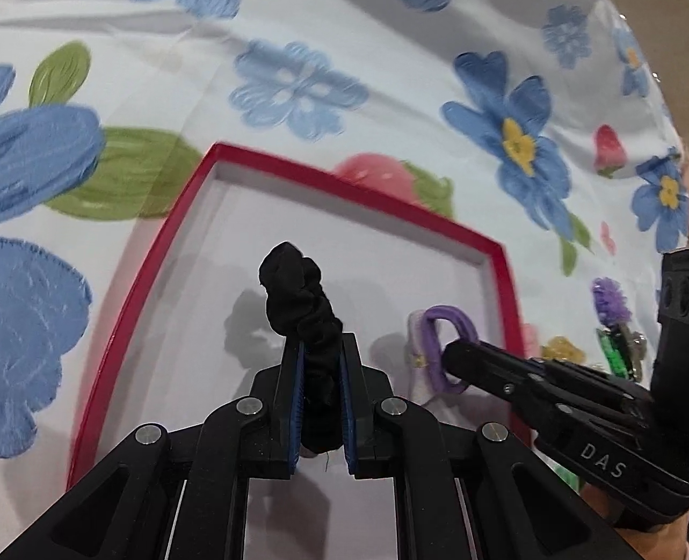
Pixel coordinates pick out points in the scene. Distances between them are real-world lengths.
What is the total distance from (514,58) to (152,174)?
44.8 centimetres

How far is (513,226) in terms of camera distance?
0.29 meters

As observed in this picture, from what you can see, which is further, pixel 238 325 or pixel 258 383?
pixel 238 325

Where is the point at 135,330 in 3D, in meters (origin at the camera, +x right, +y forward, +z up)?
(-0.091, 0.124, -0.024)

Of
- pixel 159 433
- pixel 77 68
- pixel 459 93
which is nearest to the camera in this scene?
pixel 159 433

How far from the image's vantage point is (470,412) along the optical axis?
178 millimetres

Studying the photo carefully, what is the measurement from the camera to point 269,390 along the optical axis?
0.290 ft

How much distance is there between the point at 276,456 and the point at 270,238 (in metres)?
0.13

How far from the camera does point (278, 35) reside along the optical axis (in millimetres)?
225

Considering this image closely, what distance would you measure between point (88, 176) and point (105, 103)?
0.206ft

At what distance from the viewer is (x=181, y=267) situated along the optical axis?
0.15 meters

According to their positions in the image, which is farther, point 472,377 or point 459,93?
point 459,93

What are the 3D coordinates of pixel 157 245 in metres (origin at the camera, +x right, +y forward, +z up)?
(-0.083, 0.130, 0.015)

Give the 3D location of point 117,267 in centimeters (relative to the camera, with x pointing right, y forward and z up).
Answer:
(-10.6, 12.9, 0.5)

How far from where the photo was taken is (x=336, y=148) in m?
0.23

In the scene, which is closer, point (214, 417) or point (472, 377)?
point (214, 417)

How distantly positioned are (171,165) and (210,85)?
0.08 metres

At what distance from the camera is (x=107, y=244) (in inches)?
5.11

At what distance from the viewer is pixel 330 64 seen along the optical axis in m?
0.25

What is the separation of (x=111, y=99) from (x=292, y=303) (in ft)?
0.61

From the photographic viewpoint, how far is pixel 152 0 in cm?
16.8

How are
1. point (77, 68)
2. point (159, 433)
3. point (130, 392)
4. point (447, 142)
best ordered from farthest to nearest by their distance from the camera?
1. point (447, 142)
2. point (77, 68)
3. point (130, 392)
4. point (159, 433)

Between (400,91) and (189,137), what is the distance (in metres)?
0.20
